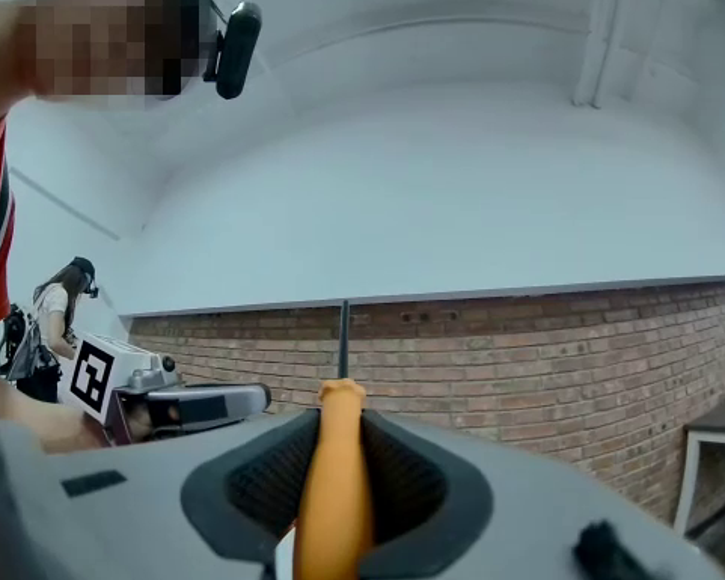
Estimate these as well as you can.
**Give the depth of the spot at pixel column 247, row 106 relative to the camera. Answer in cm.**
150.8 cm

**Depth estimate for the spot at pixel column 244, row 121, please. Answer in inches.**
64.3 in

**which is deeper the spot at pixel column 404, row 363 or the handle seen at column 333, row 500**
the spot at pixel column 404, row 363

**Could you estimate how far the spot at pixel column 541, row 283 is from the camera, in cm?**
74.1 cm

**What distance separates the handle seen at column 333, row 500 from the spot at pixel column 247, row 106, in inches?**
94.8 in

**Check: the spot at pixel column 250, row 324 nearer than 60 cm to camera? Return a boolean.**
false

